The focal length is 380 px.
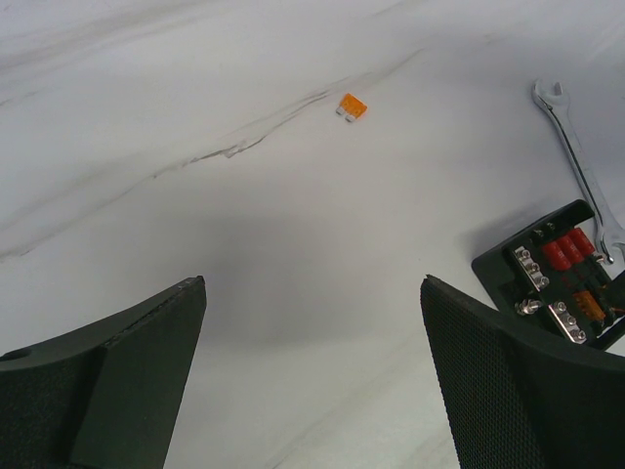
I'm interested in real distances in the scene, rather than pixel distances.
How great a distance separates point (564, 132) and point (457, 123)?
10.1 cm

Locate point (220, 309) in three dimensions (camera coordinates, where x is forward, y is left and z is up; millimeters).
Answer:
(227, 55, -43)

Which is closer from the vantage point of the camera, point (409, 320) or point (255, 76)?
point (409, 320)

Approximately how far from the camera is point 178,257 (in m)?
0.231

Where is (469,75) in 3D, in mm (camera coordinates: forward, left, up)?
(325, -134, 137)

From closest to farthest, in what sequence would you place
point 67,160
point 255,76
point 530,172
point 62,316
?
point 62,316 → point 67,160 → point 255,76 → point 530,172

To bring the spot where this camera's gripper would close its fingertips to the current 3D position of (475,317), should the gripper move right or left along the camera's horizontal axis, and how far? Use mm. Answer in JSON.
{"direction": "right", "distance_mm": 49}

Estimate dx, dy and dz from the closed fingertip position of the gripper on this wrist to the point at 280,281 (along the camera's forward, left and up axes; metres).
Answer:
(0.089, 0.014, -0.010)

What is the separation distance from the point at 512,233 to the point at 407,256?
0.088m

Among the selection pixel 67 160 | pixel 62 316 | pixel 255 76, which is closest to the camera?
pixel 62 316

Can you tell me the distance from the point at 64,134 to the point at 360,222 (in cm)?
20.0

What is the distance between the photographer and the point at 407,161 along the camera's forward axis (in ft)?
0.935

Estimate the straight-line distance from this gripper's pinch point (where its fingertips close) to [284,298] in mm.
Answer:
89

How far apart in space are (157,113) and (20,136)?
0.083m

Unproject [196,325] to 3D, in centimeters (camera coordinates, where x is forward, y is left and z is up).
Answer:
(14.4, 4.4, -3.4)

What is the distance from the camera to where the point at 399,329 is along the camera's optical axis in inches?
9.58

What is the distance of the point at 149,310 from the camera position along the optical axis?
0.107 meters

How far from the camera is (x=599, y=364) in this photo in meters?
0.065

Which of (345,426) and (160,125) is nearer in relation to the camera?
(345,426)

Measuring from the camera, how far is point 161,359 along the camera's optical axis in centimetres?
11.1

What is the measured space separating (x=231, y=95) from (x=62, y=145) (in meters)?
0.114

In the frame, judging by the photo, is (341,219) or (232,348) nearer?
(232,348)

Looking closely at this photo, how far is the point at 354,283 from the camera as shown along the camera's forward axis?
24.7 centimetres

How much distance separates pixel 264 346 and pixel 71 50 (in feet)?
0.786

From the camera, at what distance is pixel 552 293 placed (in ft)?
0.799

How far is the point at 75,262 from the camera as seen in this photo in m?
0.220

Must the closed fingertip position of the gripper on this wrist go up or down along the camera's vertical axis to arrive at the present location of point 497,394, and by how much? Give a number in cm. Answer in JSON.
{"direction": "down", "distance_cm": 1.9}
